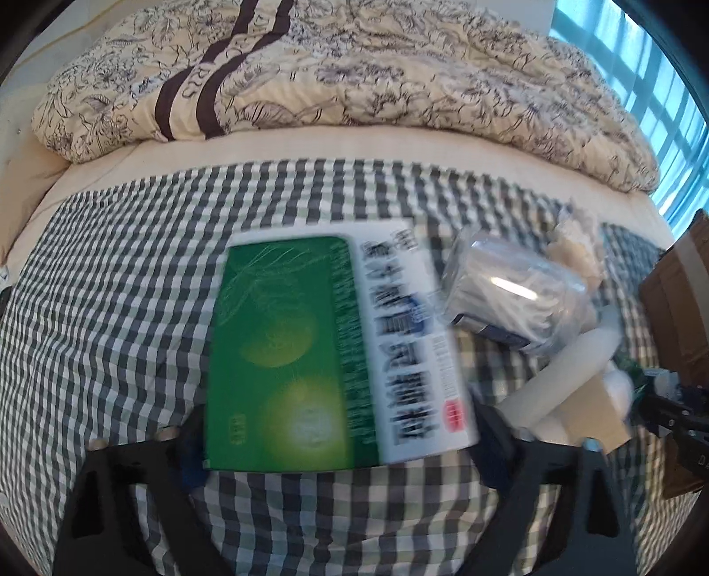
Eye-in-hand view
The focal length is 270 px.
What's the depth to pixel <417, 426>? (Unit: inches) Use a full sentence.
Pixel <417, 426> is at a depth of 2.6in.
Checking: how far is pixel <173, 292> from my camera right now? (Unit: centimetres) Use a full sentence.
Seen from the camera, pixel <173, 292> lies at a depth of 17.5cm.
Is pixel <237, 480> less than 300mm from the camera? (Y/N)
Y
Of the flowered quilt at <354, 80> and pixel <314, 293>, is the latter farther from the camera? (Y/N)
N
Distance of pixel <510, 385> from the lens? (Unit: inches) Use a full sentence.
The range from the camera to pixel <510, 385> is 5.6in.
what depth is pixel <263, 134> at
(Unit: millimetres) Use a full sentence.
Along the camera's viewing axis, pixel <263, 134> is 299mm out.
